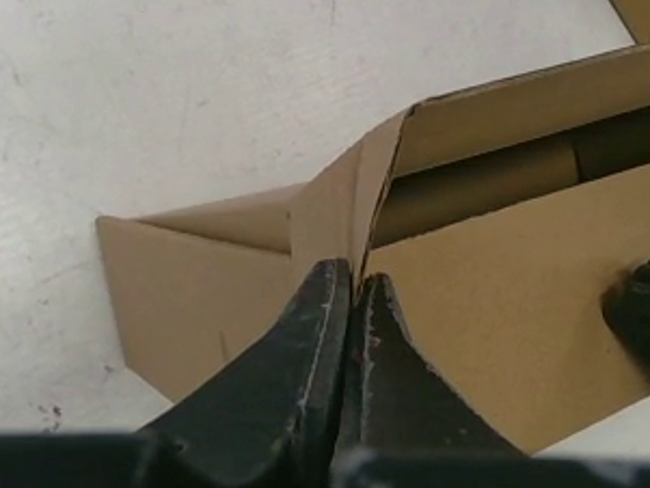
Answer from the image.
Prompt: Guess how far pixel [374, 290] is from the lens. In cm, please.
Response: Approximately 13.2 cm

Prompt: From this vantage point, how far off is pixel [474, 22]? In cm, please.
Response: Approximately 42.9 cm

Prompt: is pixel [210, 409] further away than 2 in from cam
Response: Yes

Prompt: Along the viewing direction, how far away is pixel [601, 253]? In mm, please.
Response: Approximately 214 mm

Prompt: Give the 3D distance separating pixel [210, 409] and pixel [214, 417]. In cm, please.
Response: Approximately 0.3 cm

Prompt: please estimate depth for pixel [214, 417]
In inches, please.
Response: Approximately 3.3 in

